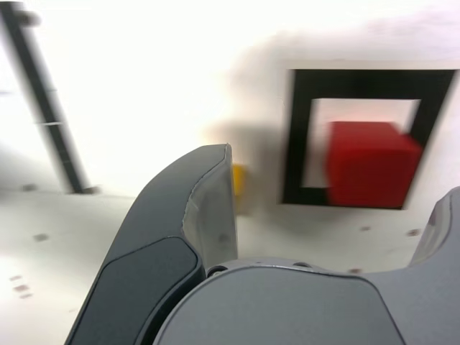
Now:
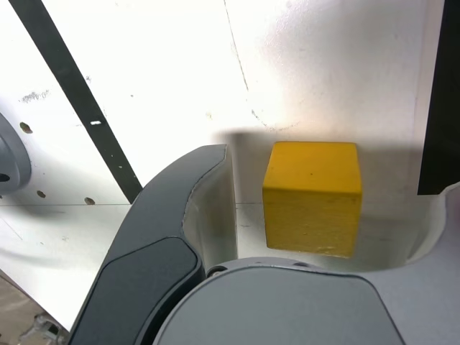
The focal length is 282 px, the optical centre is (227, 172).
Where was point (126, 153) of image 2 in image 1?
[75, 151]
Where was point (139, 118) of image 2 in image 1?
[93, 126]
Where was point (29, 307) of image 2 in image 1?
out of view
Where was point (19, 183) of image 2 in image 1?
out of view
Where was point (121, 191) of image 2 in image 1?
[63, 182]
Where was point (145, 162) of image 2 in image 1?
[91, 160]
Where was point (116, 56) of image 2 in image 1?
[83, 79]
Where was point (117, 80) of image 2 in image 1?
[80, 96]
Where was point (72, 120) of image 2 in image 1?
[31, 118]
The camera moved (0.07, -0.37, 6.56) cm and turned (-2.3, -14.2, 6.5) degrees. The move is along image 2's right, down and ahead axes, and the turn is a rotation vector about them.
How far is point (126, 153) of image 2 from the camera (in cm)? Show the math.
Match in image 1: (75, 151)
Lens distortion: small
Corrected for the turn = (75, 151) rotated by (2.3, 14.2, -6.5) degrees = (154, 154)
Parallax in x = 154 − 126 = 28 px
Pixels from centre = 154 − 227 = -73 px
Depth = (focal length × move right − pixels from centre × move ahead) / parallax = (282 × 0.07 − (-73) × 6.56) / 28 = (19.74 − (-478.88)) / 28 = 498.62 / 28 = 17.8 cm
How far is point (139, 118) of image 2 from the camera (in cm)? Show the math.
Match in image 1: (93, 126)
Lens distortion: small
Corrected for the turn = (93, 126) rotated by (2.3, 14.2, -6.5) degrees = (166, 129)
Parallax in x = 166 − 139 = 27 px
Pixels from centre = 166 − 227 = -61 px
Depth = (focal length × move right − pixels from centre × move ahead) / parallax = (282 × 0.07 − (-61) × 6.56) / 27 = (19.74 − (-400.16)) / 27 = 419.9 / 27 = 15.6 cm
